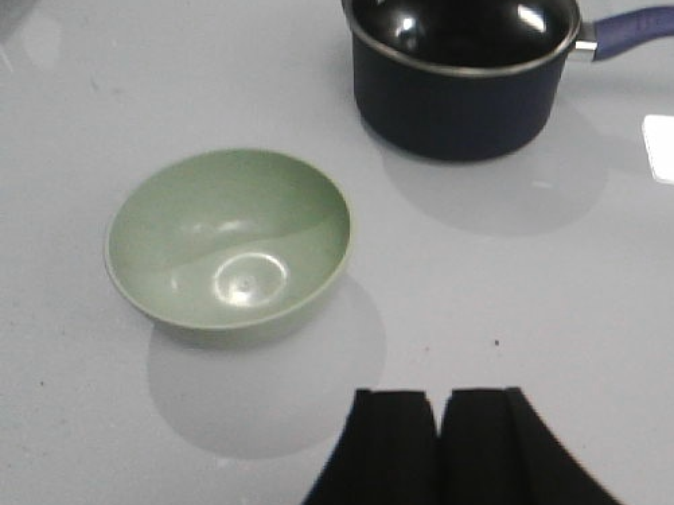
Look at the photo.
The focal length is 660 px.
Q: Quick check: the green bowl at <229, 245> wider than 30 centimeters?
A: Nope.
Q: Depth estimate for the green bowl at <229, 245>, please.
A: Around 44.1 centimeters.
